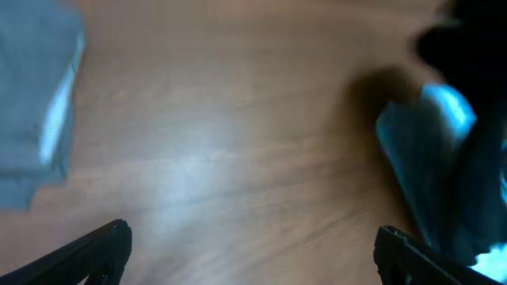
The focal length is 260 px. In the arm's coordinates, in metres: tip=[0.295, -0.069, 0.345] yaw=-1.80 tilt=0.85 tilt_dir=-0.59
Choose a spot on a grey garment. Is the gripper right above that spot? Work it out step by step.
Grey garment: pixel (41, 24)
Going straight down, the gripper lands at: (169, 228)
Offset right in the picture ≈ -0.203 m
Offset up in the picture ≈ 0.261 m
Picture right, in the arm's axes = (cos(yaw), sin(yaw)) = (cos(-1.80), sin(-1.80)) = (-0.227, -0.974)
Picture up, in the arm's axes = (-sin(yaw), cos(yaw)) = (0.974, -0.227)
Move = offset right × picture right + offset up × picture up = -0.203 × (-0.227, -0.974) + 0.261 × (0.974, -0.227) = (0.300, 0.138) m
Target = tip + move = (0.295, -0.069) + (0.300, 0.138) = (0.595, 0.069) m
Distance to move = √(0.300² + 0.138²) = 0.330 m
Lined up (within 0.02 m)? 0.330 ≥ 0.02, so no
